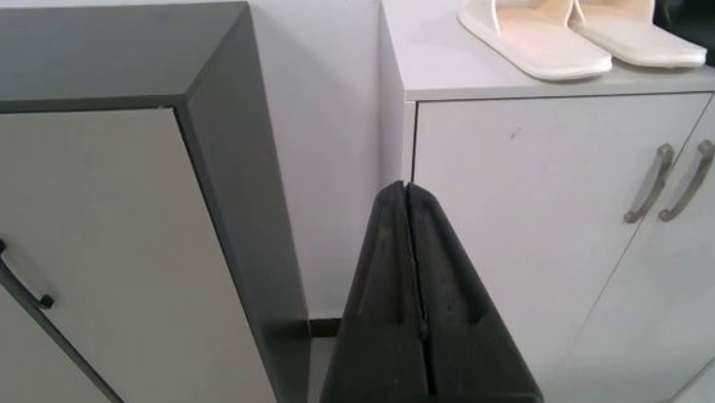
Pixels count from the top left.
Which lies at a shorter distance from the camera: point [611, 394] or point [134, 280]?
Point [134, 280].
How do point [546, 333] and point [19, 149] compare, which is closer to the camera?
Point [19, 149].
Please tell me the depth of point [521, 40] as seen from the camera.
Roughly 357 mm.
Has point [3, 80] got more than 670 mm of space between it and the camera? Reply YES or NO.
NO.
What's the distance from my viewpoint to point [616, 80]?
Roughly 332 mm.
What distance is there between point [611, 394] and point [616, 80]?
Roughly 590 mm.
